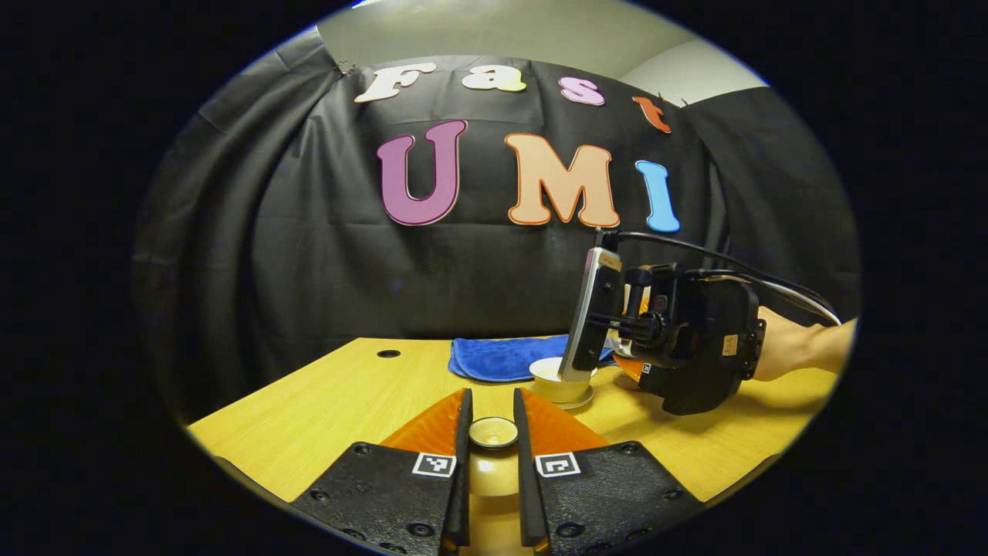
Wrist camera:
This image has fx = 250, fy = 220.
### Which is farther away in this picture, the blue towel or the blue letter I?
The blue letter I.

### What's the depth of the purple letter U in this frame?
23.1 in.

